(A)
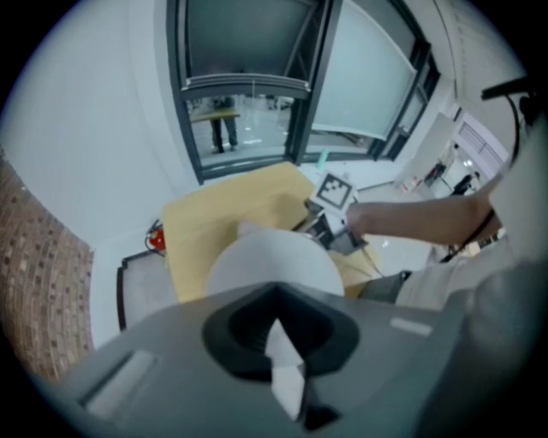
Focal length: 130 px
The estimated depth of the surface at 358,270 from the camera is 0.347 m.
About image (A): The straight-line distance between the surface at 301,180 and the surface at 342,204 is 0.382 m.
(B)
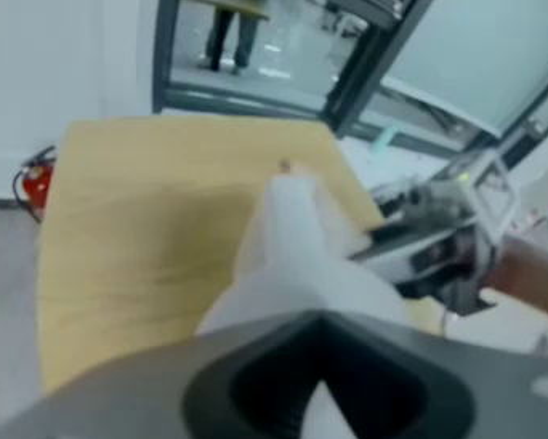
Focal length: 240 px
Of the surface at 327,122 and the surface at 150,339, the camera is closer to the surface at 150,339.
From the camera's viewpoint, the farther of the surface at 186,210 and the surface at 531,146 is the surface at 531,146.
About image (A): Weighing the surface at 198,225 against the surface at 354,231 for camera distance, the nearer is the surface at 354,231.
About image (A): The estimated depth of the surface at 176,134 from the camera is 0.496 m.
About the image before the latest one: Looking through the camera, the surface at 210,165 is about 1.049 m away.
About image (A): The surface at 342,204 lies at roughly 0.200 m from the camera.
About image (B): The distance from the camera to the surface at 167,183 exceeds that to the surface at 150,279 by 0.080 m.
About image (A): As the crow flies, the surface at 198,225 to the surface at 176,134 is 0.541 m.
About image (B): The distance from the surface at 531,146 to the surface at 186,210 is 3.401 m.
